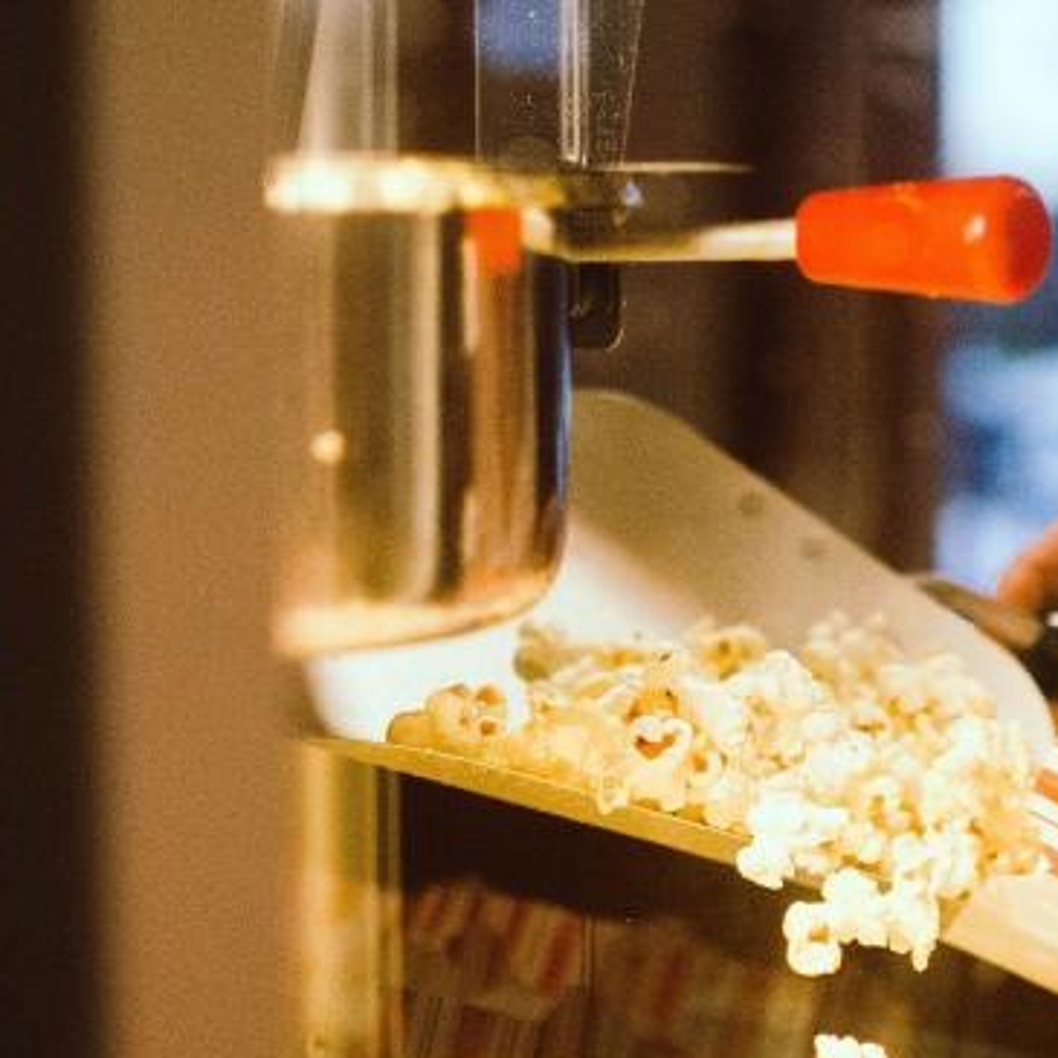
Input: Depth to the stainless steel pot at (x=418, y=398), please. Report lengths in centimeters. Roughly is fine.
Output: 67
